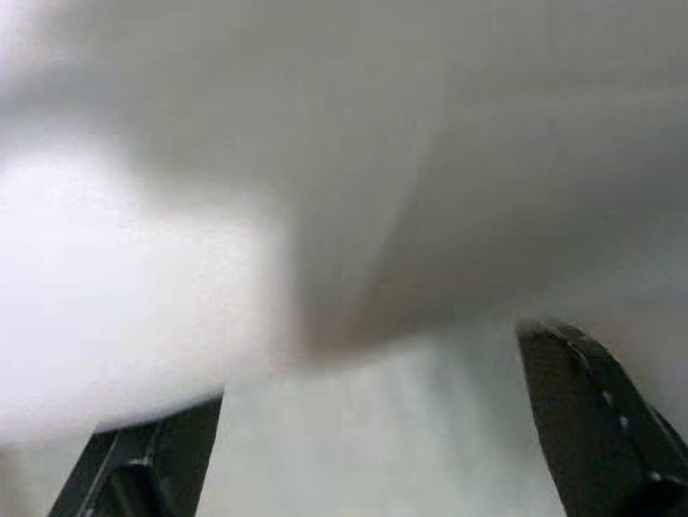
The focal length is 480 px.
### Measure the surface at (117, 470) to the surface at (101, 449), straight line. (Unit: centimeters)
0.4 centimeters

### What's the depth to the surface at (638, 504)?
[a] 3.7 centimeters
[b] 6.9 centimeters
[b] 6.9 centimeters

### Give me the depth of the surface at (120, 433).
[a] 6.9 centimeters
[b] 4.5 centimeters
[a] 6.9 centimeters

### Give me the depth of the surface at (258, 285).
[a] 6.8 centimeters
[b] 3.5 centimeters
[a] 6.8 centimeters

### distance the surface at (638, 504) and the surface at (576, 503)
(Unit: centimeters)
1.2 centimeters

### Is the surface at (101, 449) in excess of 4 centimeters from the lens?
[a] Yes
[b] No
[a] Yes

